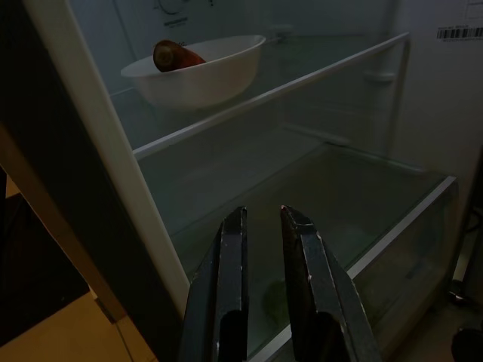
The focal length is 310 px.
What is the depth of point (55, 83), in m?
0.128
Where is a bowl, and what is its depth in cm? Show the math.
Position in the image: (201, 86)
Opposite edges: (139, 92), (258, 59)
Size in pixels = √((258 - 139)² + (92 - 59)²) = 123 px
Physical size ≈ 12.8 cm
Depth = focal length × physical size / size in pixels = 310 × 12.8 / 123 = 32.3 cm
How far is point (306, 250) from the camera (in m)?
0.080
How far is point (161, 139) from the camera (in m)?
0.288
